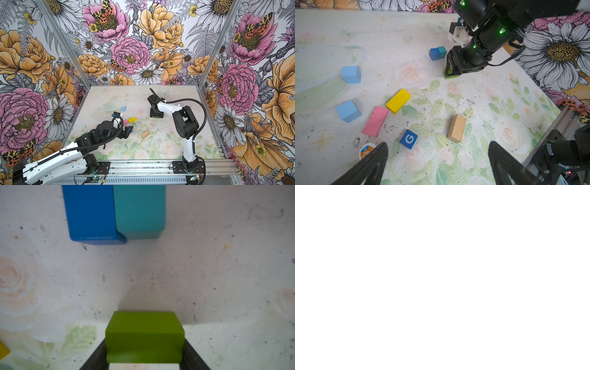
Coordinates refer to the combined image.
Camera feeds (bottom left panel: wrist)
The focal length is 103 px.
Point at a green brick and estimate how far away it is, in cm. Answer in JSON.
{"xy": [145, 328], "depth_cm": 8.0}
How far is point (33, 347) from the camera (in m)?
0.123
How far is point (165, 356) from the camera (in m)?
0.080
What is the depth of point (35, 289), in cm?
10.6
